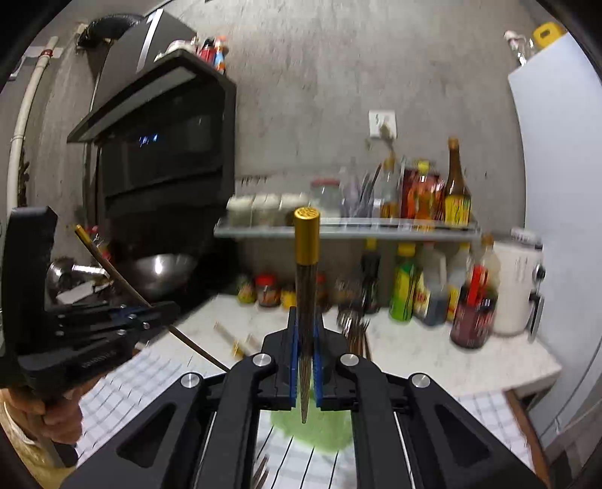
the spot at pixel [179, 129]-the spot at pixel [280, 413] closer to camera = spot at pixel [280, 413]
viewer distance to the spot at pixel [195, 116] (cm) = 68
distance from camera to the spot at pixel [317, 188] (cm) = 63
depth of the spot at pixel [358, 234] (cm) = 59
